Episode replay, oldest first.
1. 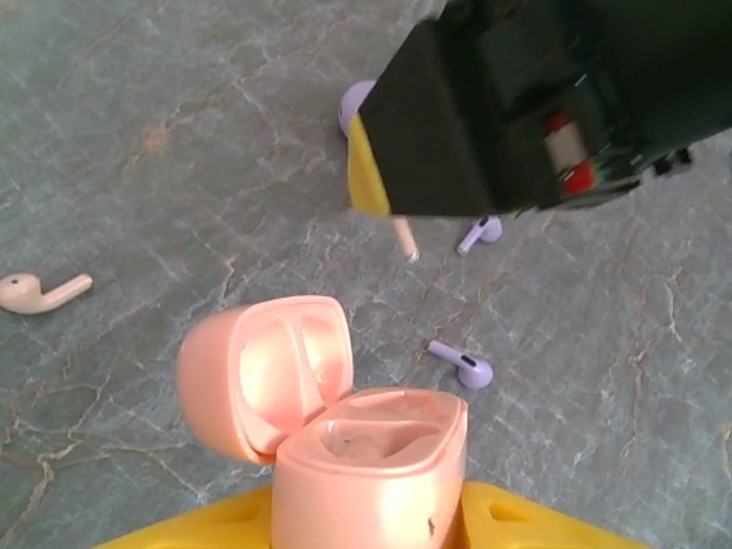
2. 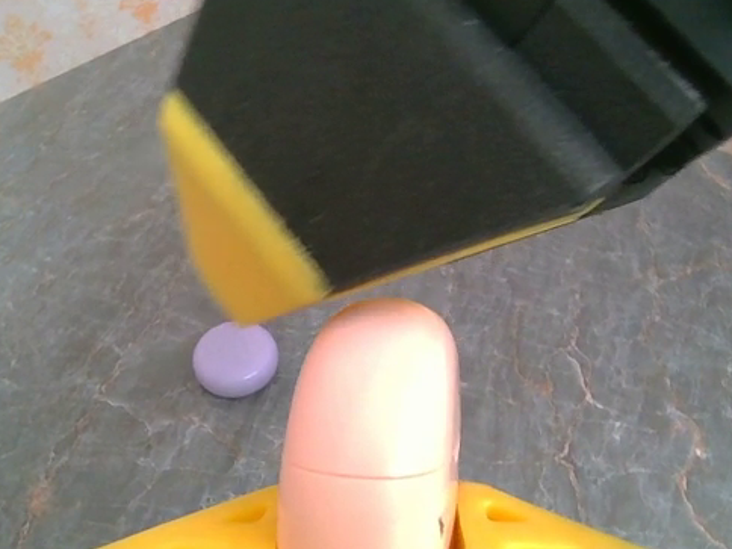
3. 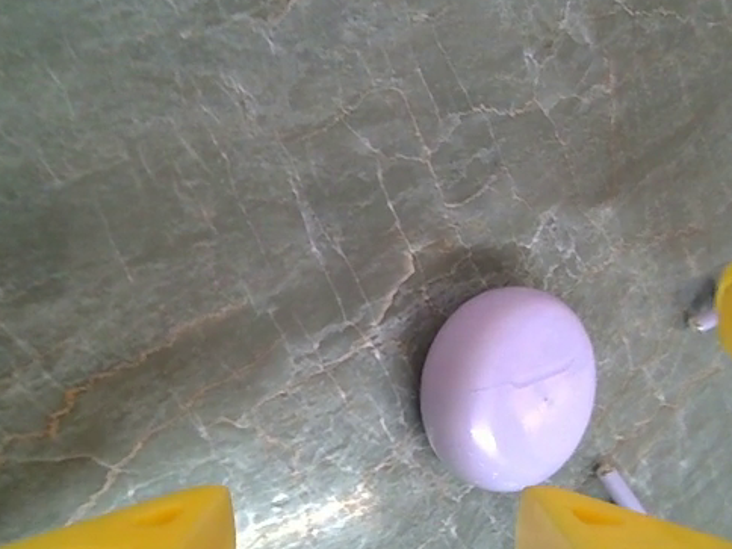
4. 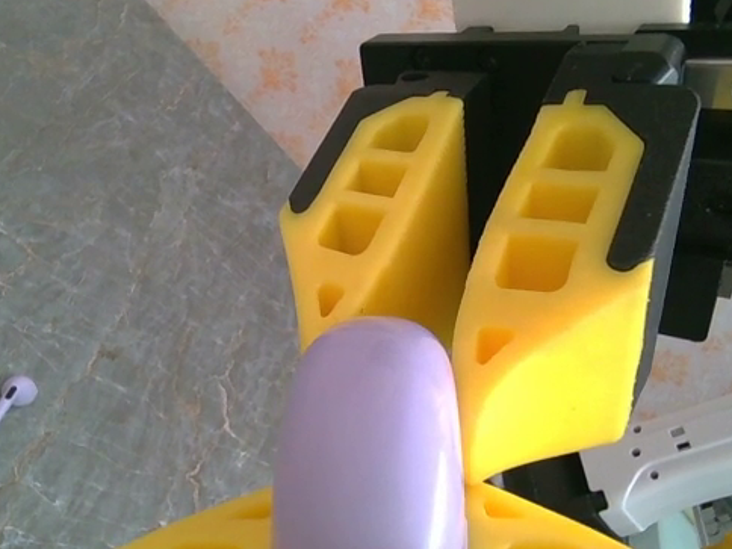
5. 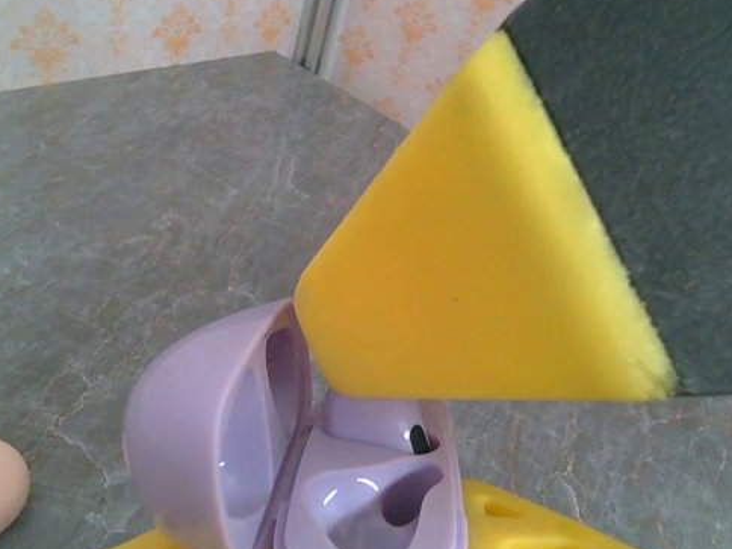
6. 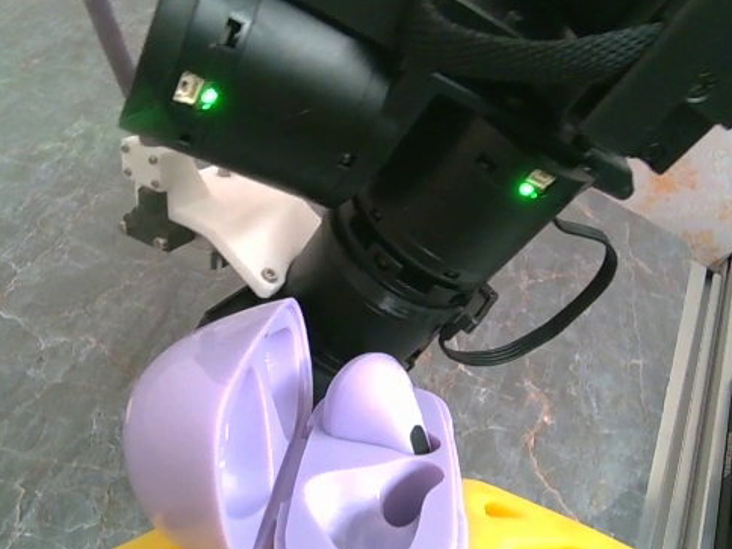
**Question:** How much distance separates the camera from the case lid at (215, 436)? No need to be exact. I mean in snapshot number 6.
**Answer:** 6 cm

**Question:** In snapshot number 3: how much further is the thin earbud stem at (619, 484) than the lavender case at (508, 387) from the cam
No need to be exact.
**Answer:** 5 cm

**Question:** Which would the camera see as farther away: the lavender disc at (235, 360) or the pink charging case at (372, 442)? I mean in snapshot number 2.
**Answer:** the lavender disc

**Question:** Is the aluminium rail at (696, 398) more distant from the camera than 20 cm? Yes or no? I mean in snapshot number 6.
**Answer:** yes

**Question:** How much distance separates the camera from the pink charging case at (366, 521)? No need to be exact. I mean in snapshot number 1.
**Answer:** 6 cm

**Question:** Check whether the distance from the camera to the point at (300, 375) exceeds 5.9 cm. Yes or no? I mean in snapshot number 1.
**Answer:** yes

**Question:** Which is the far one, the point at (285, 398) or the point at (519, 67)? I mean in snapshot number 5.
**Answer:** the point at (285, 398)

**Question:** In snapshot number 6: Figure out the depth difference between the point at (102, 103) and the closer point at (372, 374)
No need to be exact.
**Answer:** 42 cm

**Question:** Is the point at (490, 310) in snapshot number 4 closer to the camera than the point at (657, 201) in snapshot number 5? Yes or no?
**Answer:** no

